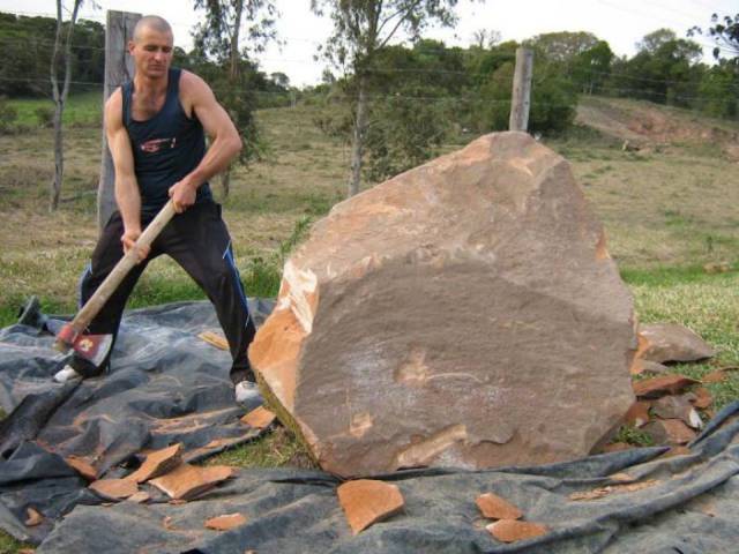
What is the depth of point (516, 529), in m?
3.055
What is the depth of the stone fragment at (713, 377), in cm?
493.4
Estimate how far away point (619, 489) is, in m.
3.455
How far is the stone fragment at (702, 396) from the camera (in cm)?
452.3
